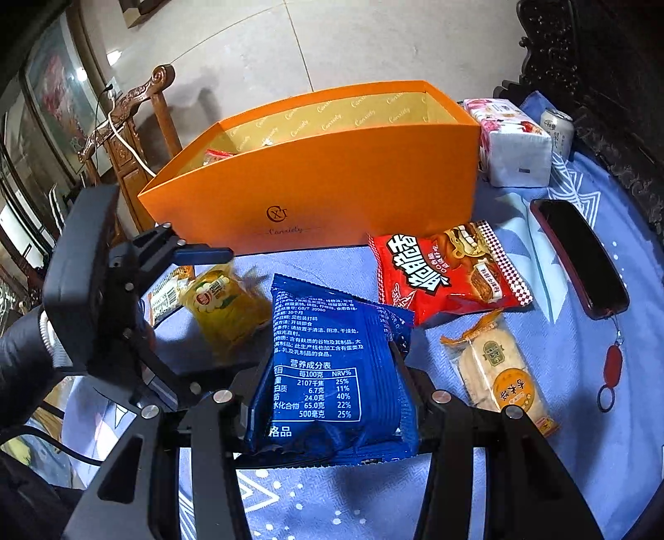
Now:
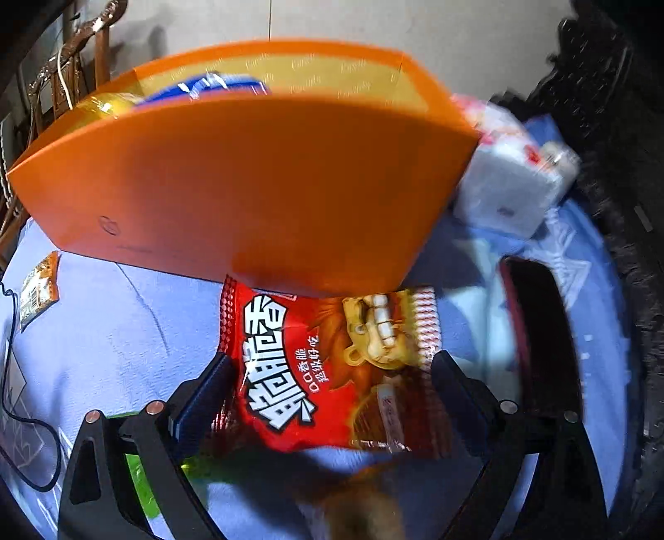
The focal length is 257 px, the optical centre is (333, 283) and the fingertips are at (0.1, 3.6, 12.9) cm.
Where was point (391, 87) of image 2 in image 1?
[424, 107]
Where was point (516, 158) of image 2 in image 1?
[516, 131]
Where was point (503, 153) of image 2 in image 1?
[508, 130]
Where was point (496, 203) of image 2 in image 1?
[515, 167]
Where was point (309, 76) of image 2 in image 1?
[366, 110]
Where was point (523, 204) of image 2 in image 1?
[532, 162]
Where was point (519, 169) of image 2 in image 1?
[521, 138]
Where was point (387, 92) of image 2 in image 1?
[423, 111]
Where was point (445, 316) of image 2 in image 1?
[502, 236]
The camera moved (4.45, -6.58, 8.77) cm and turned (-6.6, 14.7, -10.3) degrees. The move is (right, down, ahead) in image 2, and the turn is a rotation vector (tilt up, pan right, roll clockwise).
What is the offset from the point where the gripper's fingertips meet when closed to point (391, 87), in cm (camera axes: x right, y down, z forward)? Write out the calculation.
Match in image 1: (424, 107)
Lens distortion: too large to triangulate
Estimated depth ~ 20.0 cm
Right of the camera ~ 5.9 cm
Down from the camera ~ -19.9 cm
From the fingertips = (right, down, depth) - fingertips = (5.9, -19.9, 20.0) - (0.1, 3.6, 12.9) = (5.8, -23.5, 7.1) cm
Is that point where the fingertips would close? no
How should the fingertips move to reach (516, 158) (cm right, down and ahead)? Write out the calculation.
Match in image 1: (516, 131)
Lens distortion: too large to triangulate
Estimated depth ~ 14.0 cm
Right of the camera ~ 13.8 cm
Down from the camera ~ -9.4 cm
From the fingertips = (right, down, depth) - fingertips = (13.8, -9.4, 14.0) - (0.1, 3.6, 12.9) = (13.7, -13.0, 1.1) cm
Is that point where the fingertips would close? no
